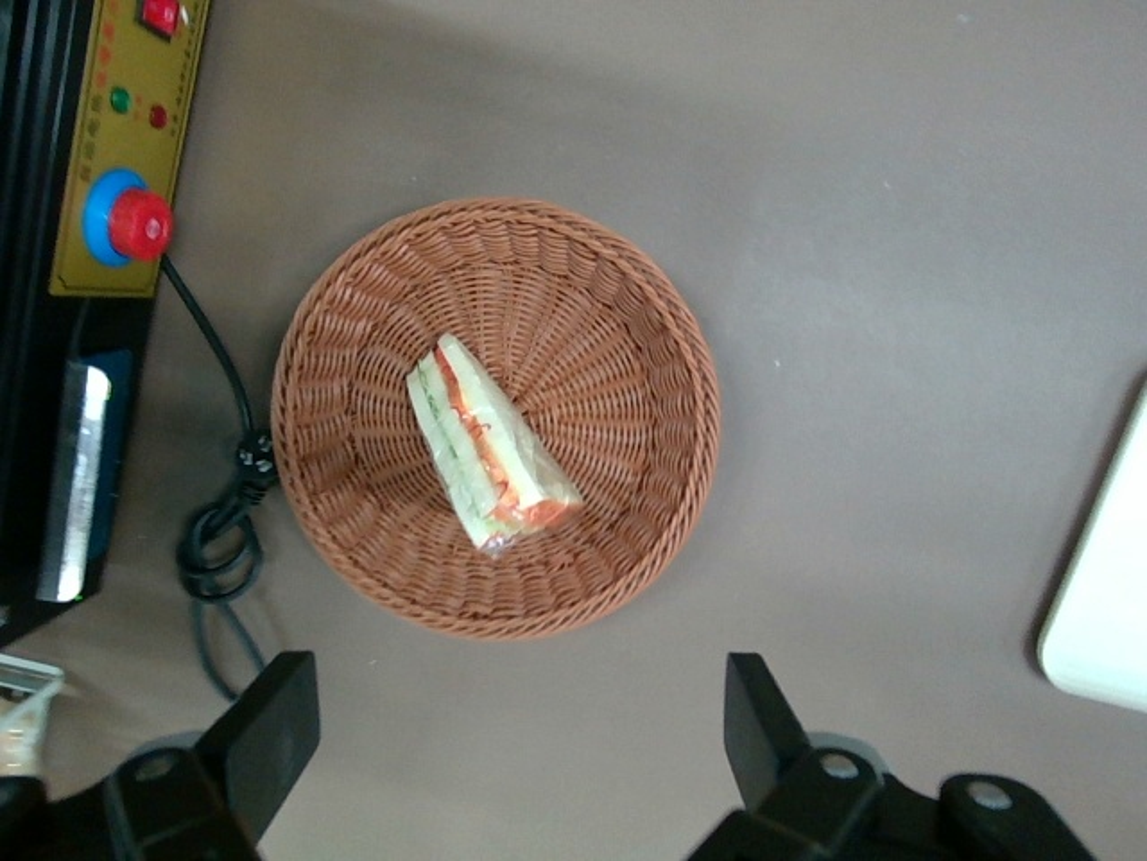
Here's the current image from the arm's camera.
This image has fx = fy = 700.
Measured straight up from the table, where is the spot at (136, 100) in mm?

72

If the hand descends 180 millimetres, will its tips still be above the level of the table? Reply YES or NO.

YES.

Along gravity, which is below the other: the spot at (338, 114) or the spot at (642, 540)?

spot at (338, 114)

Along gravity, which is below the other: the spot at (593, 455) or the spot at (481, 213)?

spot at (593, 455)

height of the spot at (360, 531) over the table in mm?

35

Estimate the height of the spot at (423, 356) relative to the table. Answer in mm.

17

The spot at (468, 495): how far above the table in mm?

113

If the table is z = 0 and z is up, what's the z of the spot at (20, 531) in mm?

101

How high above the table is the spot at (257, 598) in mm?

0

